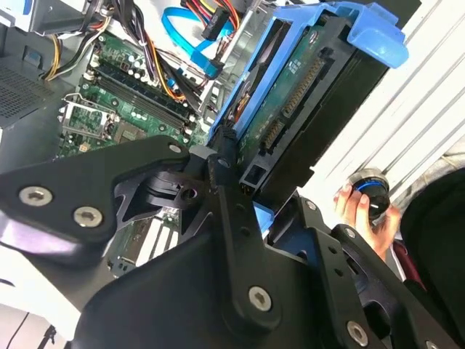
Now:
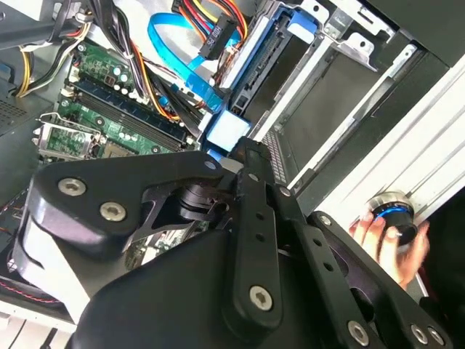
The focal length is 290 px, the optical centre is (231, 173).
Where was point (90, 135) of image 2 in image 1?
[106, 114]
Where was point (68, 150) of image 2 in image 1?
[86, 128]
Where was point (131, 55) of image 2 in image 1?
[145, 43]
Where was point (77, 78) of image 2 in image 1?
[97, 64]
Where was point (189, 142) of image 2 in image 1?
[192, 120]
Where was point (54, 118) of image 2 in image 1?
[75, 99]
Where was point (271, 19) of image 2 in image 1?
[254, 11]
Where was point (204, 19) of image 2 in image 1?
[205, 11]
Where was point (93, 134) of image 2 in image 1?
[109, 114]
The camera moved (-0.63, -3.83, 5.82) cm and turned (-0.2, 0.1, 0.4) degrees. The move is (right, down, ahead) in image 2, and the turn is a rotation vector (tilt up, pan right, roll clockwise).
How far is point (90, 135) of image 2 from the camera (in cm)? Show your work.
In image 1: (106, 114)
Lens distortion: small
With the camera's turn undone = (106, 114) rotated by (0.2, -0.1, -0.4) degrees = (105, 114)
Shift in y = 114 - 135 = -21 px
Pixels from centre = 114 - 173 = -59 px
Depth = (focal length * move down - pixels from centre * move ahead) / shift = (290 * (-3.83) - (-59) * 5.82) / (-21) = (-1110.7 - (-343.38)) / (-21) = -767.32 / (-21) = 36.5 cm
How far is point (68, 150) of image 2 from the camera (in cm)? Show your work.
In image 1: (86, 128)
Lens distortion: small
With the camera's turn undone = (86, 128) rotated by (0.2, -0.1, -0.4) degrees = (85, 128)
Shift in y = 128 - 150 = -22 px
Pixels from centre = 128 - 173 = -45 px
Depth = (focal length * move down - pixels from centre * move ahead) / shift = (290 * (-3.83) - (-45) * 5.82) / (-22) = (-1110.7 - (-261.9)) / (-22) = -848.8 / (-22) = 38.6 cm
